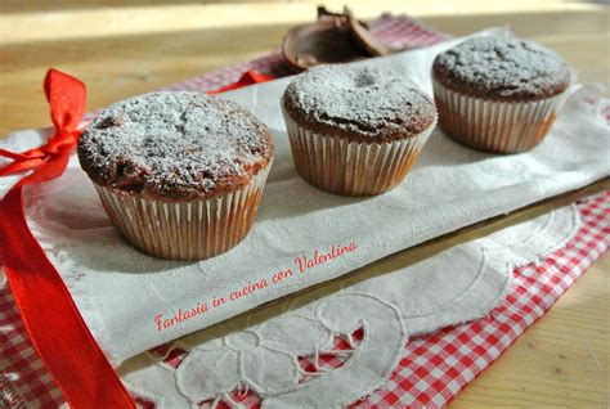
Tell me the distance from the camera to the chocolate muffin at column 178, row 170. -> 39.2 cm
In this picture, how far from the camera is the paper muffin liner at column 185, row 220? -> 39.8 cm
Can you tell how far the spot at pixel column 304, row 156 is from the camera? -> 45.2 cm
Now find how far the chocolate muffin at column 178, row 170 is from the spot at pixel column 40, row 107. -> 15.5 cm
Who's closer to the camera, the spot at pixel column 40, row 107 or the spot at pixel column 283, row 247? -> the spot at pixel column 283, row 247
